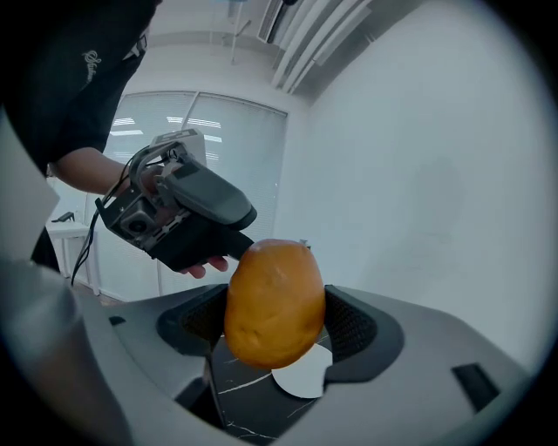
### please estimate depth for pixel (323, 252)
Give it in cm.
91.0 centimeters

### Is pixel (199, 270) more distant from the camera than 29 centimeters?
no

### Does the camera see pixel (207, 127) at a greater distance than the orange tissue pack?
no orange tissue pack in view

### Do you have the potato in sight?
yes

